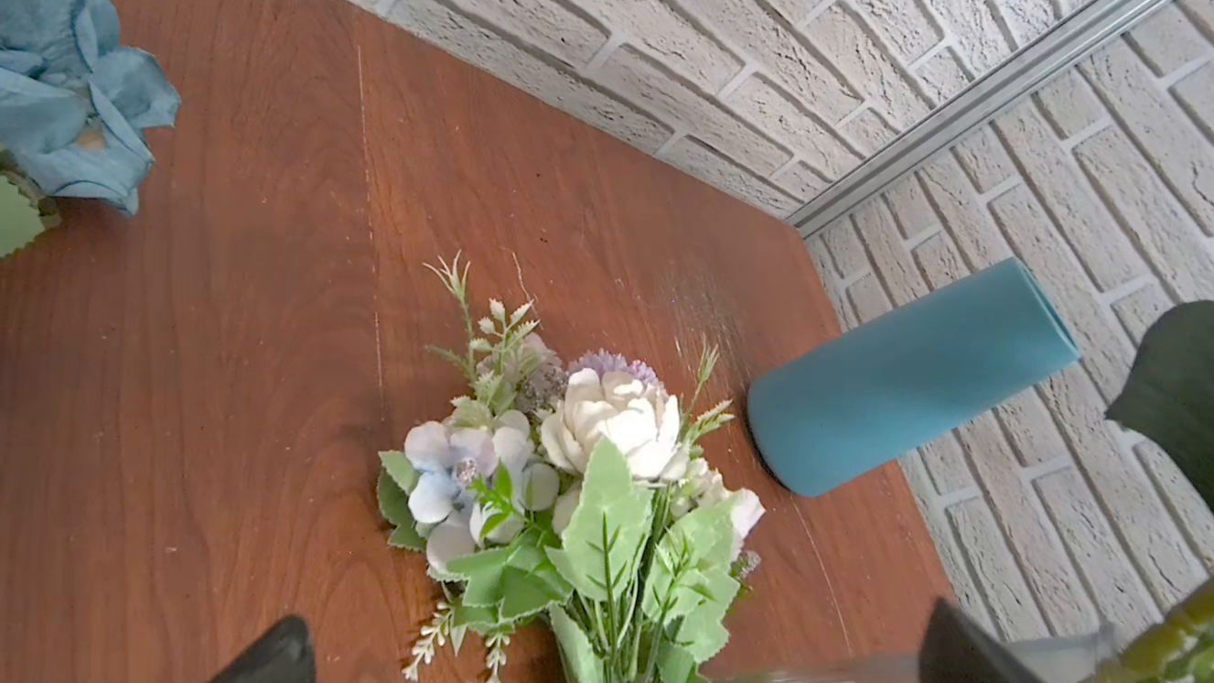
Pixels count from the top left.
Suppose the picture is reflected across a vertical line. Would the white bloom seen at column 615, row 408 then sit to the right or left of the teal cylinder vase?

right

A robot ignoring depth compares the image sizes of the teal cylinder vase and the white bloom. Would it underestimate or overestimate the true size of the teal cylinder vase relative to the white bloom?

underestimate

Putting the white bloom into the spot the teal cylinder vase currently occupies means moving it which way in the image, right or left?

right

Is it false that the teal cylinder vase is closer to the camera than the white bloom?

yes

